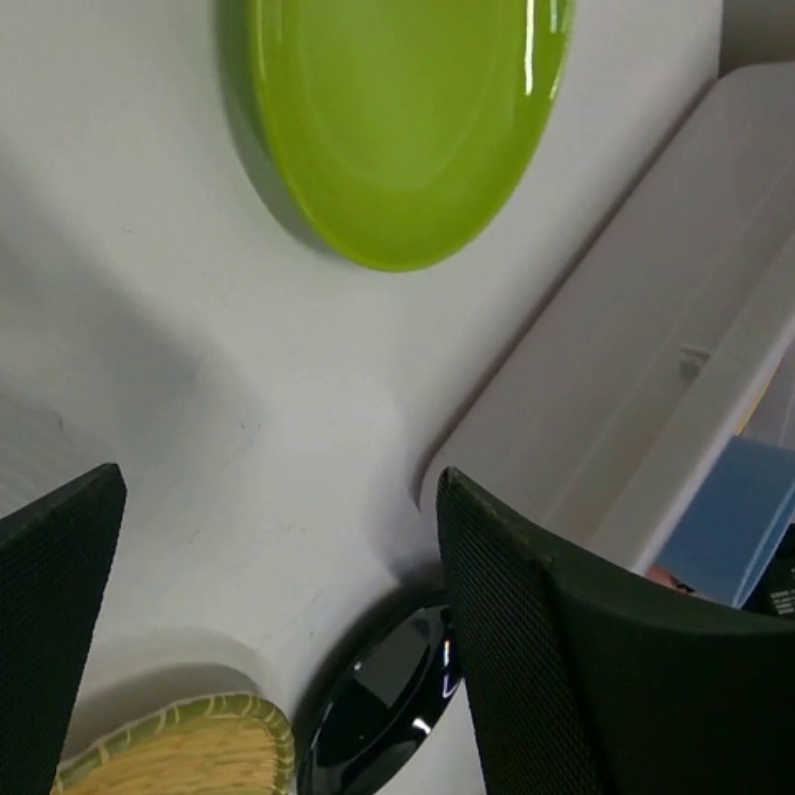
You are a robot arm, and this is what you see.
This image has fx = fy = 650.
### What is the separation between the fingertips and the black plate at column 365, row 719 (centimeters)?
~27.6 centimeters

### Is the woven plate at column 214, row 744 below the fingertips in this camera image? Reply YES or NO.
YES

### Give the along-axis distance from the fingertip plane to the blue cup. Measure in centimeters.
~5.9 centimeters

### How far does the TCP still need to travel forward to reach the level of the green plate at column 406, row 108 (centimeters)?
~13.1 centimeters

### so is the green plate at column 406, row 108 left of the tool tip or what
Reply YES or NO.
NO

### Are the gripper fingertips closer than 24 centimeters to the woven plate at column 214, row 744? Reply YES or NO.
YES

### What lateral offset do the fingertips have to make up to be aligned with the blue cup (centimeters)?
20.2 centimeters to the right

